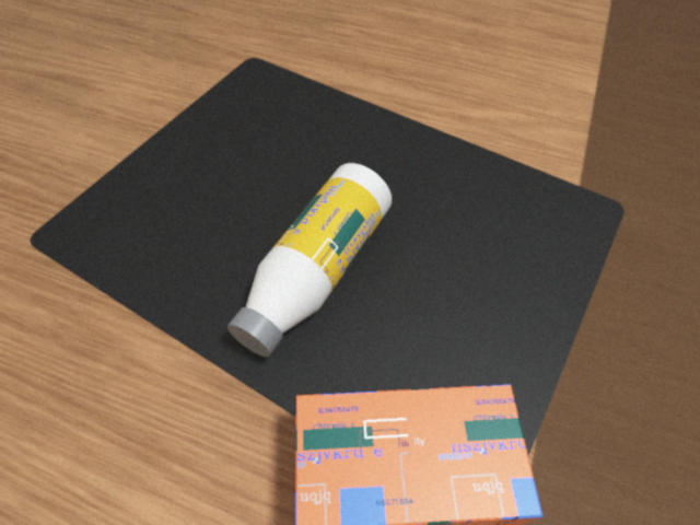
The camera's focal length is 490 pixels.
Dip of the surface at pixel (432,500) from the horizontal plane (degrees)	0
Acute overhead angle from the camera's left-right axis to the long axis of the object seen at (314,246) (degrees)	60
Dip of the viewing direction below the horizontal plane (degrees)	56
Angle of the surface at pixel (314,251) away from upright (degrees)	70
